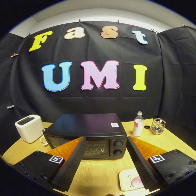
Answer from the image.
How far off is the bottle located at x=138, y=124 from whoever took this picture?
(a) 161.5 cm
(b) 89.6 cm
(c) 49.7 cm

c

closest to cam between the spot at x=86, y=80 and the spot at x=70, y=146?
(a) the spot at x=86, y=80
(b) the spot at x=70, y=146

b

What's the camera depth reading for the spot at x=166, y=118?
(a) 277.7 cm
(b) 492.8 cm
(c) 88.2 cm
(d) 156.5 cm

c

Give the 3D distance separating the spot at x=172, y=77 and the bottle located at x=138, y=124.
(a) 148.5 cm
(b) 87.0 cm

b

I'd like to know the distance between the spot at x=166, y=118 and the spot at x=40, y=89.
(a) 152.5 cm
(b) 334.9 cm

a

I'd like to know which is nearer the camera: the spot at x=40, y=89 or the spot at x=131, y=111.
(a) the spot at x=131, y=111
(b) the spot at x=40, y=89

b

